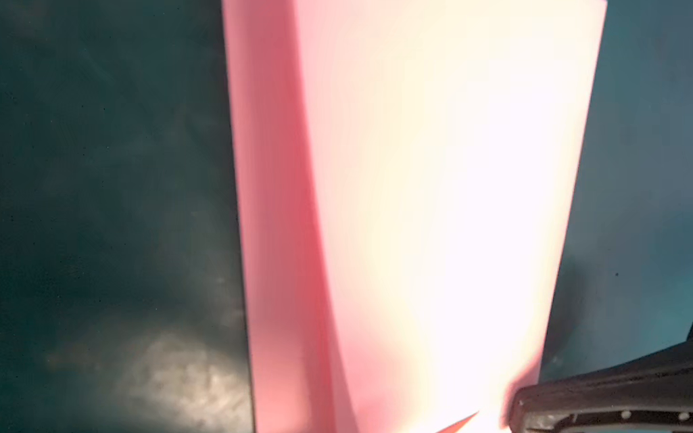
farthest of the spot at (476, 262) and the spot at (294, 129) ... spot at (476, 262)
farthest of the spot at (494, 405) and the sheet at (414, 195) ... spot at (494, 405)
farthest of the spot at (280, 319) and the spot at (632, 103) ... spot at (632, 103)
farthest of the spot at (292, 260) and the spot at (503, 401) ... spot at (503, 401)
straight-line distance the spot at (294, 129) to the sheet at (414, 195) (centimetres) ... 2.8
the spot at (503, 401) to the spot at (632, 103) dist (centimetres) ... 9.7
